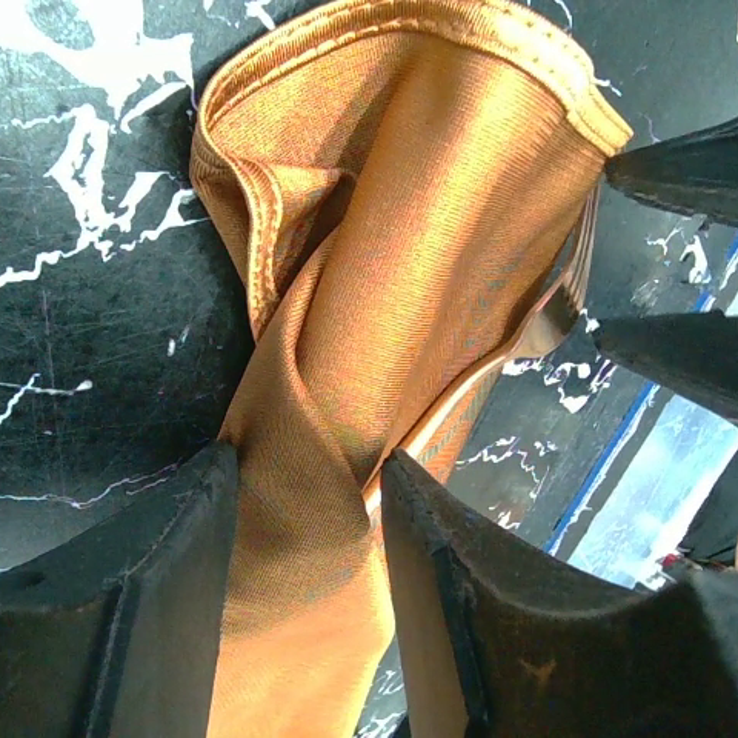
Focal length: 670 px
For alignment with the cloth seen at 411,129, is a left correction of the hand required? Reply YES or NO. NO
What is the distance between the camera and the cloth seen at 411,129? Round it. Somewhere near 11 cm.
